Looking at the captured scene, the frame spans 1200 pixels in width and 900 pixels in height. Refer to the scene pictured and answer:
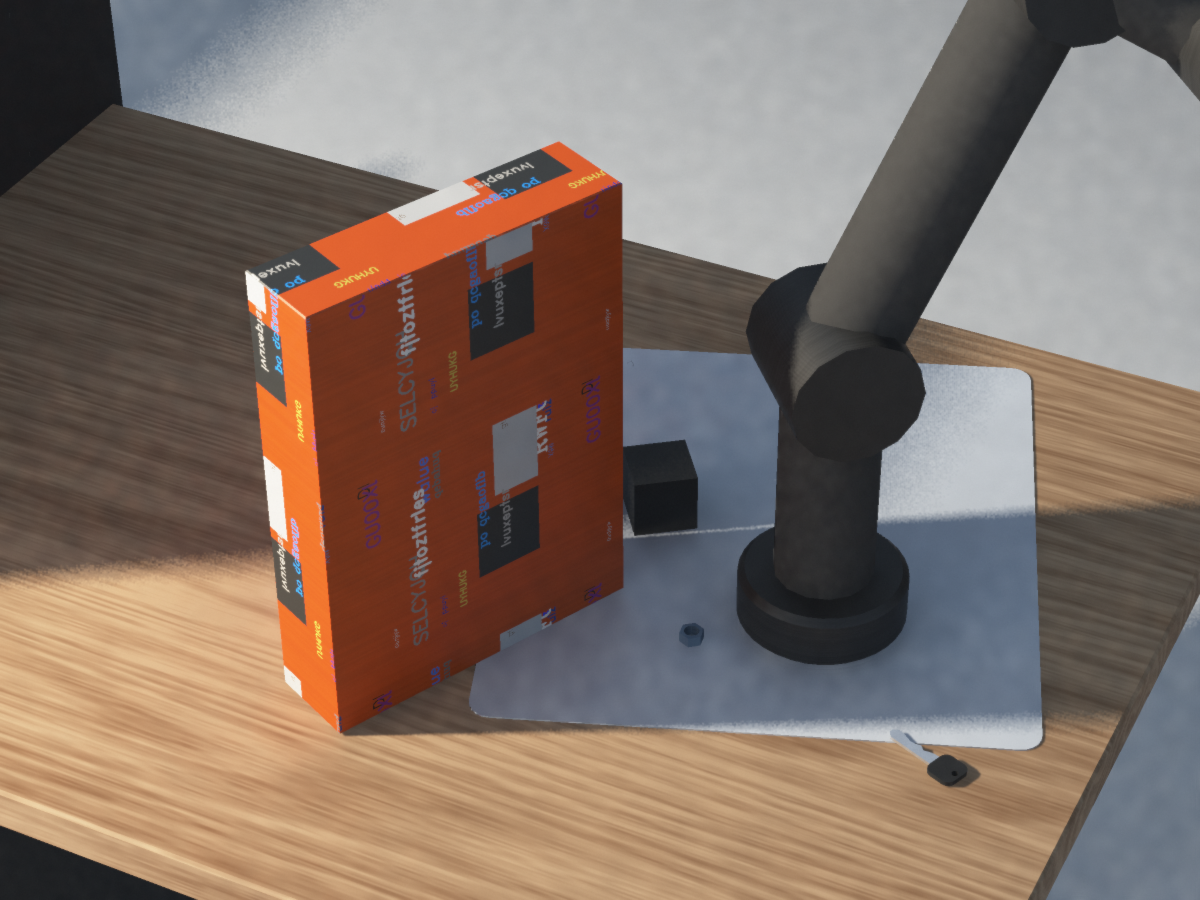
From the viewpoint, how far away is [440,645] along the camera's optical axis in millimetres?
1636

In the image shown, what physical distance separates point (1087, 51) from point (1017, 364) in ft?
7.393

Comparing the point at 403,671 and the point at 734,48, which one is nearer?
the point at 403,671

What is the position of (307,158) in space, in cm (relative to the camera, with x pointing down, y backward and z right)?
(-21.2, -210.4, -21.2)

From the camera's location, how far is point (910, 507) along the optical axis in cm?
177.6

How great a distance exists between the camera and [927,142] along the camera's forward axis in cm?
149.7

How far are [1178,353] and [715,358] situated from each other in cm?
169.5

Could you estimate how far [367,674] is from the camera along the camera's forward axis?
1608mm

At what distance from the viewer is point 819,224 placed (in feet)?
12.165

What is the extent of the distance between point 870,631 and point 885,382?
170 mm

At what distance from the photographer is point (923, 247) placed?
1.520 m

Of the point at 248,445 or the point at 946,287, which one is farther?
the point at 946,287

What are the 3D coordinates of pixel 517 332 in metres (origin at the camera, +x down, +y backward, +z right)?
(-0.063, -1.549, -0.044)

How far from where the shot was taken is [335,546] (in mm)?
1541

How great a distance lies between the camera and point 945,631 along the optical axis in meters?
1.684

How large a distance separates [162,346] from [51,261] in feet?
0.443

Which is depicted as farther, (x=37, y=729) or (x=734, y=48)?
(x=734, y=48)
